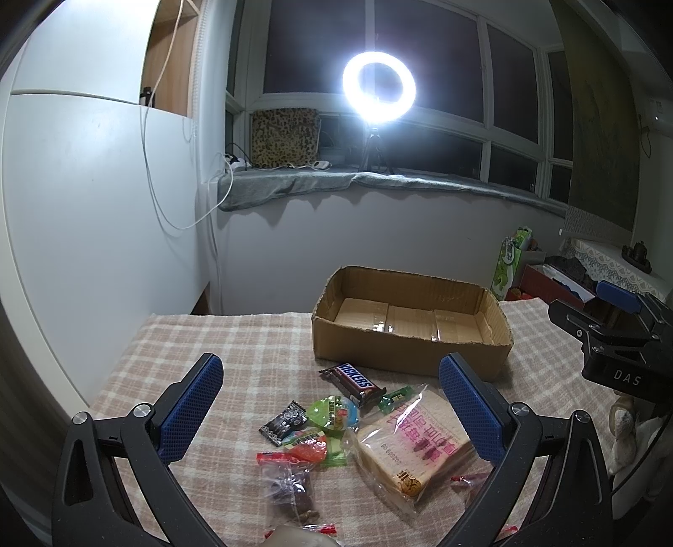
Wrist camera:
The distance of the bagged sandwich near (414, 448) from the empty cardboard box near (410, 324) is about 24.3cm.
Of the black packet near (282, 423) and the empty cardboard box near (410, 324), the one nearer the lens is the black packet.
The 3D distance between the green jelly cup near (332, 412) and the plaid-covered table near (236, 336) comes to 19.7cm.
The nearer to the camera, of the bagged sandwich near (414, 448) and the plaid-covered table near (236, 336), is the bagged sandwich.
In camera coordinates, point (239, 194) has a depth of 69.4cm.
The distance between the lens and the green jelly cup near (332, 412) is 23.4cm.
